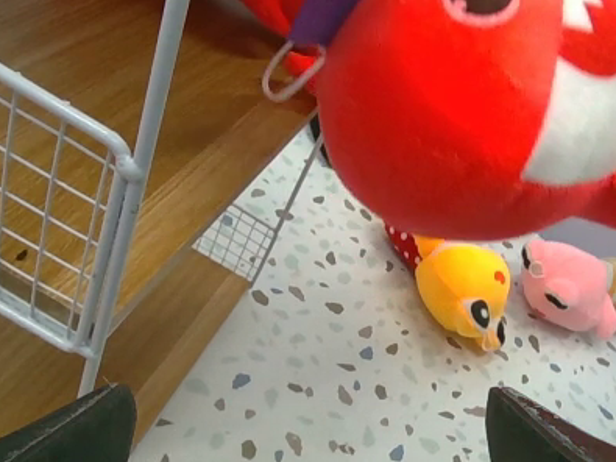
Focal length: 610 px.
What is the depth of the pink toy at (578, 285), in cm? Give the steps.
True size ≈ 9.1 cm
Opposite edges: (566, 328), (588, 253)
Size in pixels = sqrt((588 - 566)^2 + (328 - 253)^2) = 78 px
Depth = focal length * true size / size in pixels = 610 * 9.1 / 78 = 71.2 cm
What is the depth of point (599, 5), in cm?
19.0
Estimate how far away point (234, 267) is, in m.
0.571
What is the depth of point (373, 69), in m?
0.189
